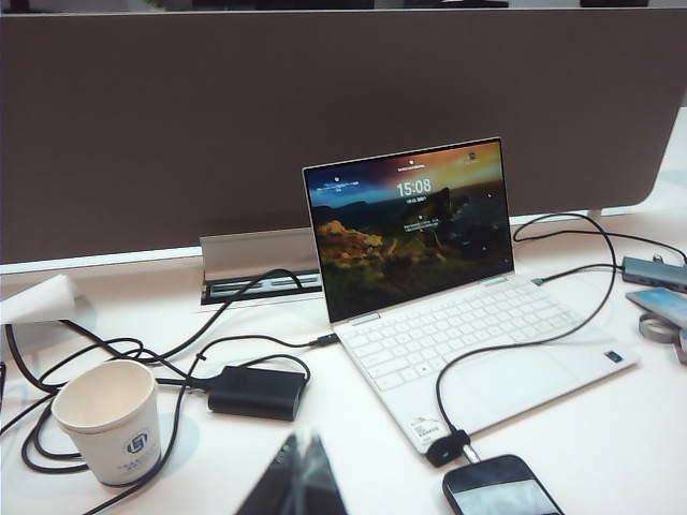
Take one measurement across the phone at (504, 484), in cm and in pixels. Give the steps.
Actual size ≈ 8.6 cm
Opposite edges: (442, 484), (542, 484)
Size in pixels = 542 − 442 = 100 px
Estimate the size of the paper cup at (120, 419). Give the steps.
Actual size ≈ 9.8 cm
Opposite edges: (86, 372), (153, 465)
Size in pixels = √((153 − 86)² + (465 − 372)²) = 115 px
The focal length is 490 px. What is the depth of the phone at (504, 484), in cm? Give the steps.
Depth = focal length × actual size ÷ size in pixels = 490 × 8.6 ÷ 100 = 42.1 cm
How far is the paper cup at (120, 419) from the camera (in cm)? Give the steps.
Depth = focal length × actual size ÷ size in pixels = 490 × 9.8 ÷ 115 = 41.8 cm
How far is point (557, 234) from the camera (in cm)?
83.8
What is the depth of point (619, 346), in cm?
57.6
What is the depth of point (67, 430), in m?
0.37
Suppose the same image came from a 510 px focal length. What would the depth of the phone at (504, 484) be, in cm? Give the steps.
Depth = focal length × actual size ÷ size in pixels = 510 × 8.6 ÷ 100 = 43.9 cm
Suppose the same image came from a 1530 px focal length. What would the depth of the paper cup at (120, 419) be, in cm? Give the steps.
Depth = focal length × actual size ÷ size in pixels = 1530 × 9.8 ÷ 115 = 130.4 cm
